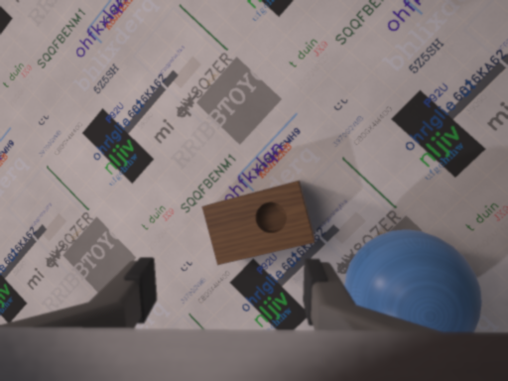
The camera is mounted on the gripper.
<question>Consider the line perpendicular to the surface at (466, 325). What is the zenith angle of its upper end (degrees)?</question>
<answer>37</answer>
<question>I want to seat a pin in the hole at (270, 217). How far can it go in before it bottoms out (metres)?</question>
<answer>0.012</answer>
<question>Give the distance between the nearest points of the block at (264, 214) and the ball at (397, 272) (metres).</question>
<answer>0.025</answer>
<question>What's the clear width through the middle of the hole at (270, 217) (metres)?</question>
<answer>0.020</answer>
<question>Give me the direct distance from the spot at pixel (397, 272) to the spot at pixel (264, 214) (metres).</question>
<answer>0.090</answer>
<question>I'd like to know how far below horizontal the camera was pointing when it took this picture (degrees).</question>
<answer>81</answer>
